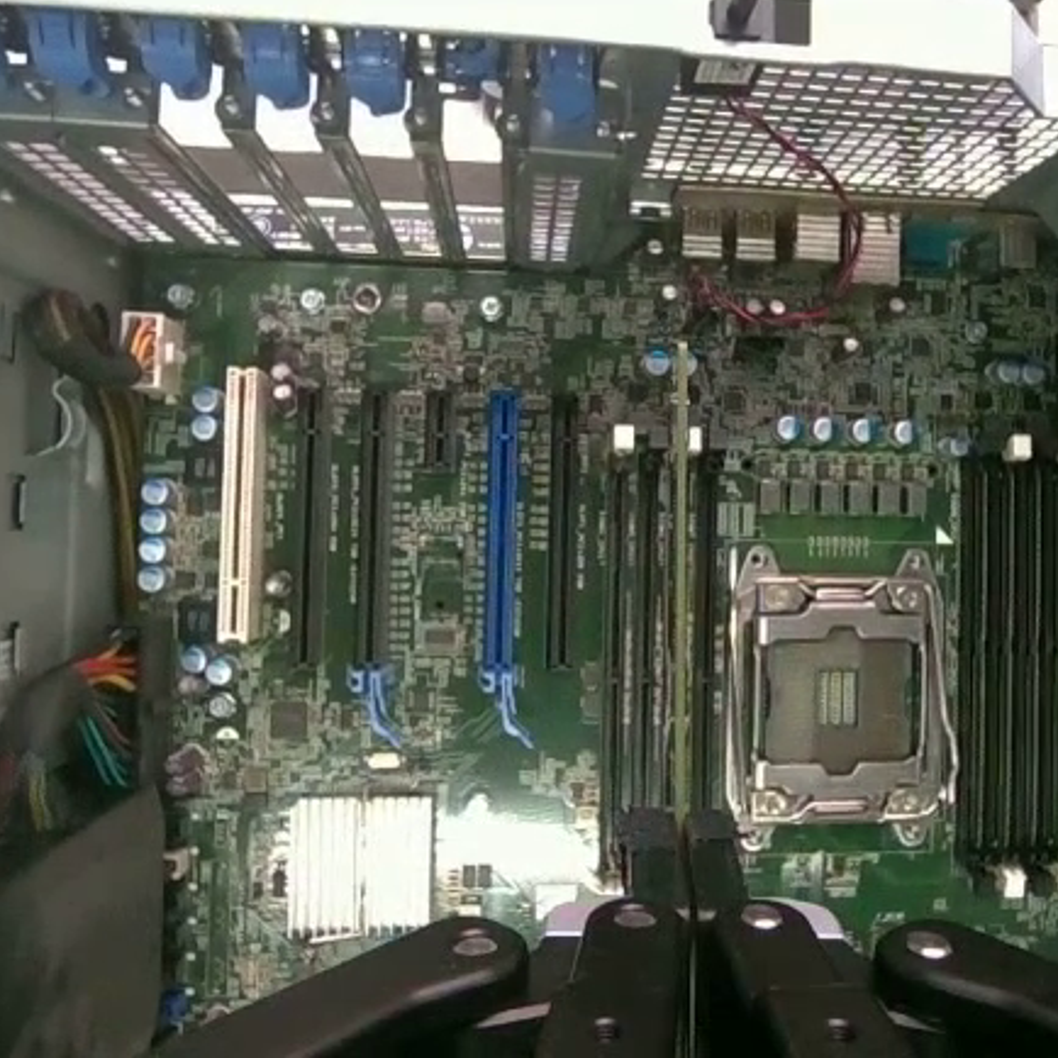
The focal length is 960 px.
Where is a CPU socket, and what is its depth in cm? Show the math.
Location: (837, 698)
Edge pixels: (835, 578), (842, 822)
Size in the image = √((842 - 835)² + (822 - 578)²) = 244 px
Real size ≈ 8.2 cm
Distance from the camera = focal length · real size / size in the image = 960 · 8.2 / 244 = 32.3 cm
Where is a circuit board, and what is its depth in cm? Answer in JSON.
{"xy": [469, 681], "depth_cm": 31.4}
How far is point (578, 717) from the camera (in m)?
0.317
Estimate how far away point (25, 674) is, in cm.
25.1
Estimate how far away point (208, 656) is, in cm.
30.1
